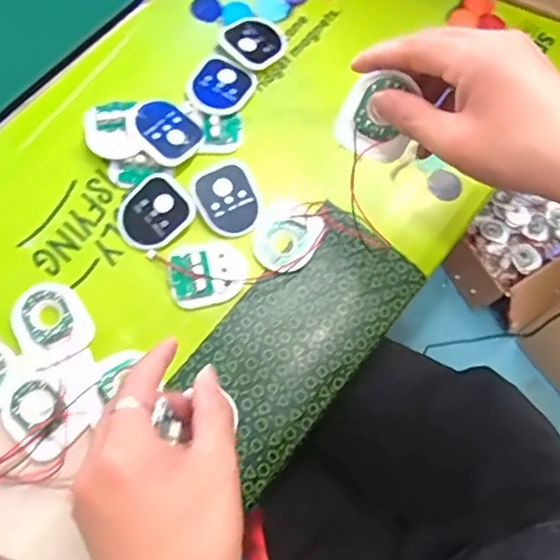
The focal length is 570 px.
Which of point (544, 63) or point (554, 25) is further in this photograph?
point (554, 25)

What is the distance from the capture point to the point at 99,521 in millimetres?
266

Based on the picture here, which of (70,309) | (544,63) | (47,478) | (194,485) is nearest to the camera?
(194,485)

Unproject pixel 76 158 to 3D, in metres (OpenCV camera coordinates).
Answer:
(-0.164, -0.098, 0.462)

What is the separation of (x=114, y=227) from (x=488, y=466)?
0.393 m

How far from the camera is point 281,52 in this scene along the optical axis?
508 millimetres

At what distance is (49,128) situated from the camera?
0.463 meters

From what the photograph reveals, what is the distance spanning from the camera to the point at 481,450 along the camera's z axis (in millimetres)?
532

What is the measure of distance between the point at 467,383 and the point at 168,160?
0.355 m

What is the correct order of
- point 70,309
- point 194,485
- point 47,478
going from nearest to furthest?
point 194,485, point 47,478, point 70,309

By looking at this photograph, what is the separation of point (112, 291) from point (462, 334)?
1.059 metres

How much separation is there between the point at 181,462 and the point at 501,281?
108.3cm

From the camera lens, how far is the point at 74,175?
45.7 centimetres

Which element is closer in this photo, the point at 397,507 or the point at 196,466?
the point at 196,466

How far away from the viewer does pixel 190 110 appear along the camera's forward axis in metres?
0.473

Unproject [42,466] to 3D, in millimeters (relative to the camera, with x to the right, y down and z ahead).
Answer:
(-161, 126, 386)

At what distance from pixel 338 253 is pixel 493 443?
0.797 ft

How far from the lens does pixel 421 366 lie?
1.898 feet

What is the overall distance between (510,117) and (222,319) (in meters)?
0.242

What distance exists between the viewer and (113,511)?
0.262 metres

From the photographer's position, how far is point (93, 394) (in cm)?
40.4

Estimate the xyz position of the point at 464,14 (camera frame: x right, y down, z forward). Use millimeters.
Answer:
(176, -253, 544)
